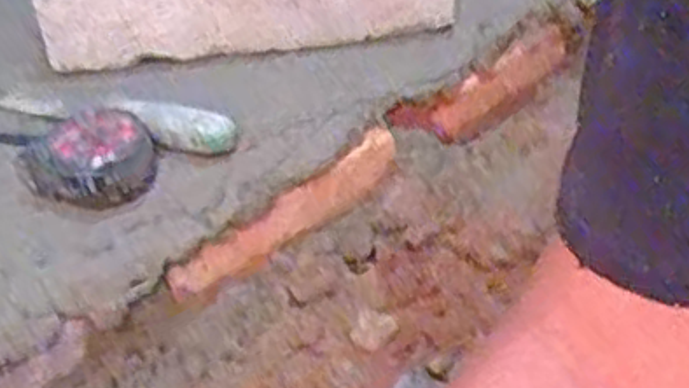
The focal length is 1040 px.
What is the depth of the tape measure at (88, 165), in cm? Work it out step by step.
Opposite edges: (18, 160), (158, 160)
Physical size: about 8.9 cm
Size in the image = 158 - 18 = 140 px
Depth = focal length * physical size / size in the image = 1040 * 8.9 / 140 = 66.1 cm
